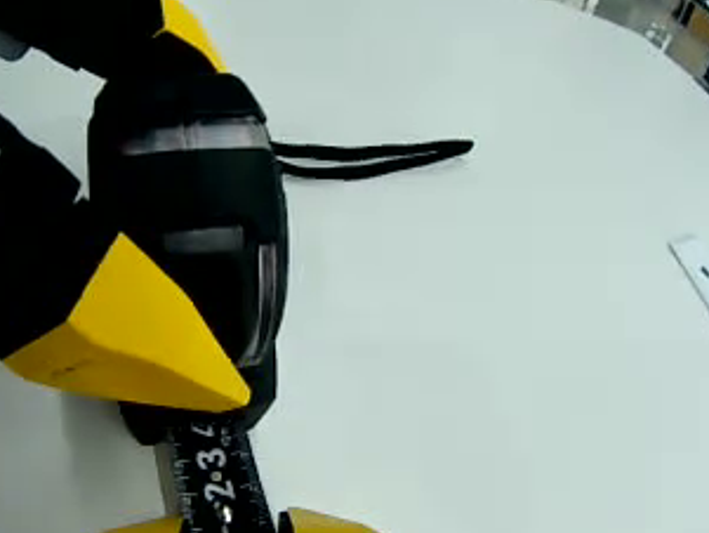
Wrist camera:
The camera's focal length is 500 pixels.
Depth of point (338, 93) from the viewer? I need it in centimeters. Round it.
28 cm
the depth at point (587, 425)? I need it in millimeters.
181 mm
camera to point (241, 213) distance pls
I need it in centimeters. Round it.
10 cm
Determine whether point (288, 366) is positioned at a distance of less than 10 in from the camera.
Yes
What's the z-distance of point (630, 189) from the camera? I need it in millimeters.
316 mm
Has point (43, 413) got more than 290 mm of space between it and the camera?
No
